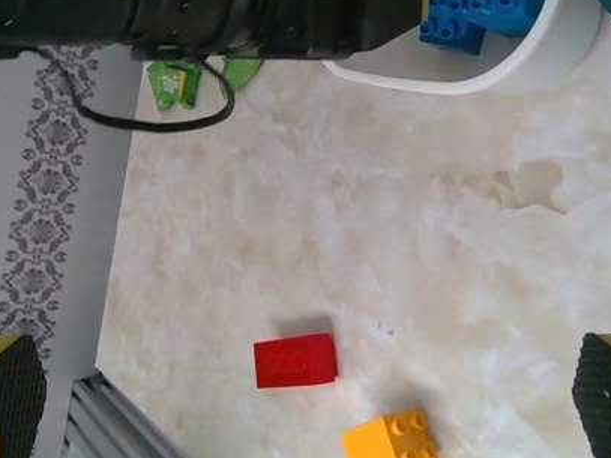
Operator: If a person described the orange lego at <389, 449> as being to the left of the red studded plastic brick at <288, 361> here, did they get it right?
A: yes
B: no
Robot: B
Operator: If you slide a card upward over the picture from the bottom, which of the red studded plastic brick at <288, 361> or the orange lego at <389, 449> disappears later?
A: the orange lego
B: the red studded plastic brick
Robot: B
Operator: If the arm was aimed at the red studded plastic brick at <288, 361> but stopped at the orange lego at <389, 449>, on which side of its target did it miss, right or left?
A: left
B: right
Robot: B
